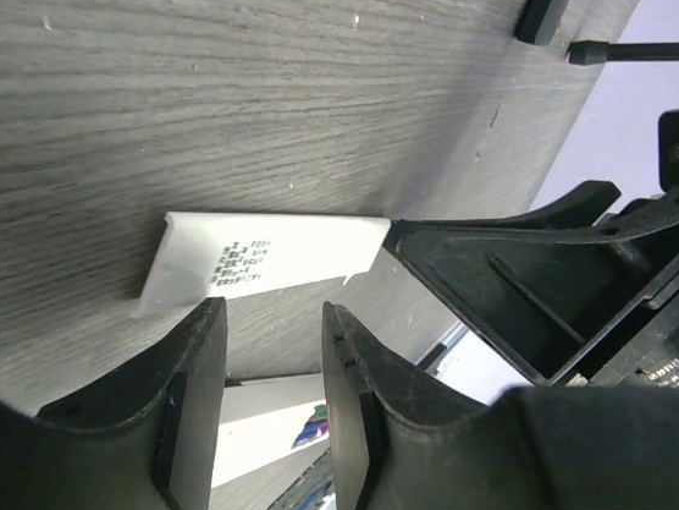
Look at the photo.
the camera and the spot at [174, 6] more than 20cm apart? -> no
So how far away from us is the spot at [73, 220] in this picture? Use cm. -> Roughly 10.2cm from the viewpoint.
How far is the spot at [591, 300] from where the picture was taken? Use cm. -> Estimated at 22.8cm.
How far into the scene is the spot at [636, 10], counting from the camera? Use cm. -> 62.1cm.
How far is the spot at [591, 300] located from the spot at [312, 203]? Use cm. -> The distance is about 12.5cm.
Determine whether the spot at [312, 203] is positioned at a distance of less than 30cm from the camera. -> yes
